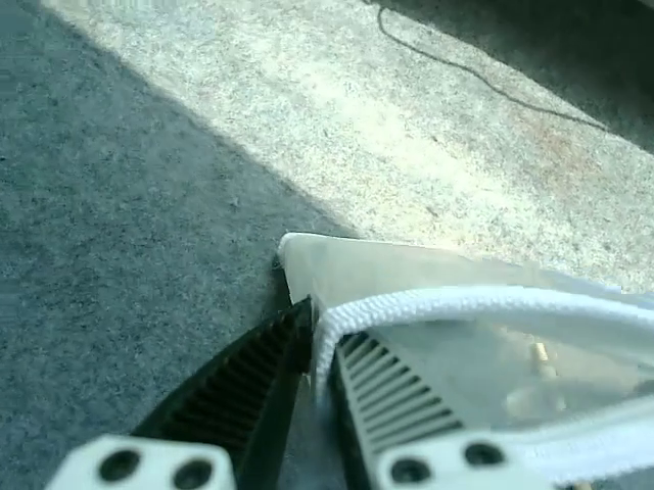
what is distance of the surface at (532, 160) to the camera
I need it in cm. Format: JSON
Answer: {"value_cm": 34.1}
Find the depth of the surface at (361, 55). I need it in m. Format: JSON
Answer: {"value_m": 0.355}
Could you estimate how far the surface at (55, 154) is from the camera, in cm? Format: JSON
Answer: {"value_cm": 32.4}
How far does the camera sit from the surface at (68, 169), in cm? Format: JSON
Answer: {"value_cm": 32.1}
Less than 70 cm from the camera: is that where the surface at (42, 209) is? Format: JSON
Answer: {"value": true}
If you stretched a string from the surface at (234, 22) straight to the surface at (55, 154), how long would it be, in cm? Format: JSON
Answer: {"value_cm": 16.3}
